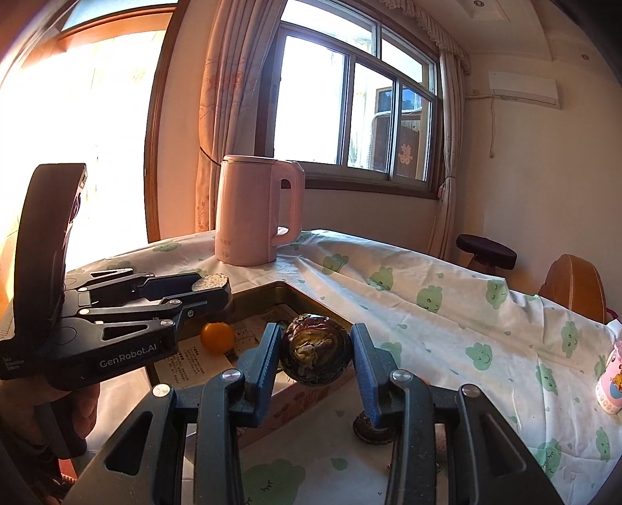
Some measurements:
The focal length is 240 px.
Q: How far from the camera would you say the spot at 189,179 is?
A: Looks like 93.5 cm.
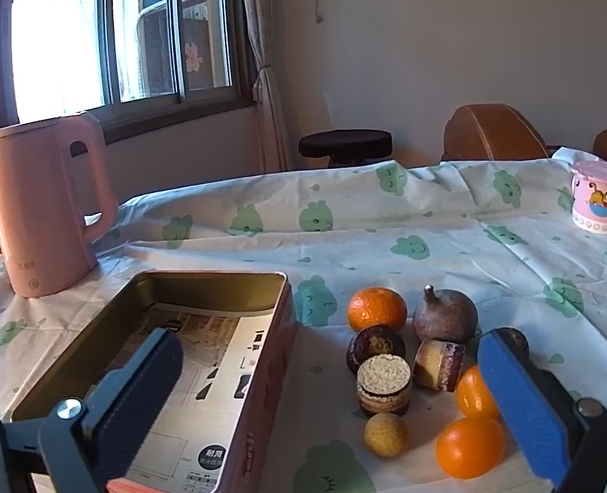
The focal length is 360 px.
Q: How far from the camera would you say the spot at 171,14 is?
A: Looks like 153.3 cm.
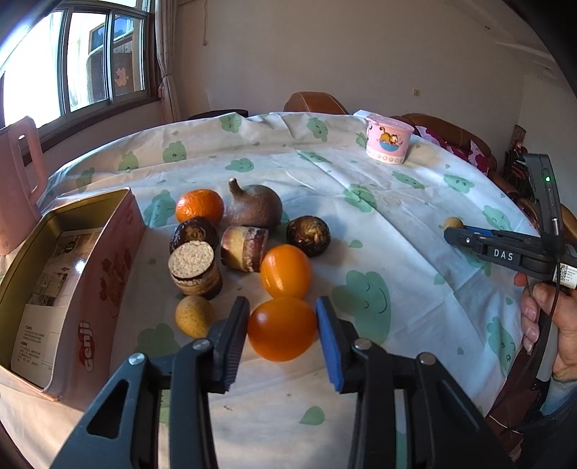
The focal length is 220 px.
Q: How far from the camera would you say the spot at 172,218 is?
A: Looks like 21.4 cm.
